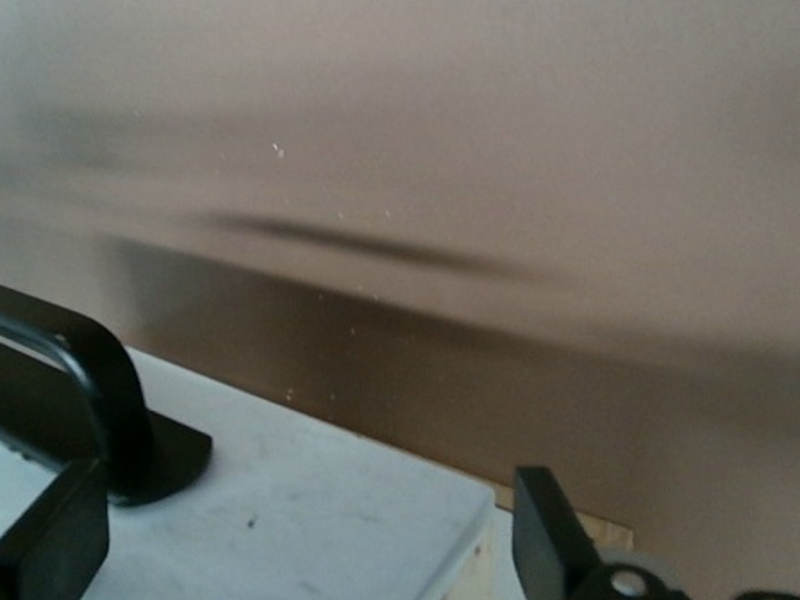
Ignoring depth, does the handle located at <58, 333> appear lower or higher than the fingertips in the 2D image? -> higher
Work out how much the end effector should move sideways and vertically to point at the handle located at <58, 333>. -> 63 millimetres left, 33 millimetres up
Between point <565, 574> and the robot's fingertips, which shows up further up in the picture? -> the robot's fingertips
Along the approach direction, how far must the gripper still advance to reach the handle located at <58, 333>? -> 9 millimetres
